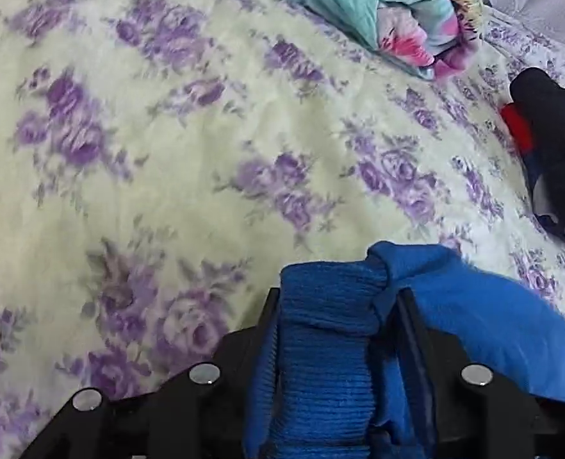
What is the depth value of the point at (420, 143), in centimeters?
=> 24.2 cm.
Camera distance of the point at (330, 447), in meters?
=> 0.096 m.
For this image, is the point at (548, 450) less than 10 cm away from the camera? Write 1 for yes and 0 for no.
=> 1
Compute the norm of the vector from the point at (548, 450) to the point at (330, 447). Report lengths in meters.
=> 0.057 m.
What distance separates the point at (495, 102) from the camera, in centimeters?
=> 45.4 cm.
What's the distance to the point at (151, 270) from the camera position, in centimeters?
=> 13.0 cm.
